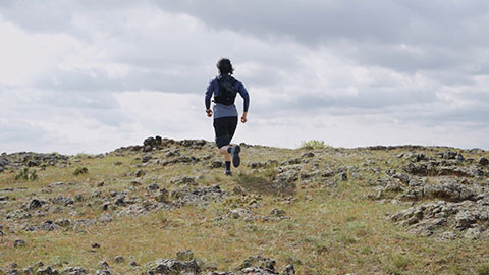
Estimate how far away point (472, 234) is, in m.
9.023
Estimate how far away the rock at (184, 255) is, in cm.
849.2
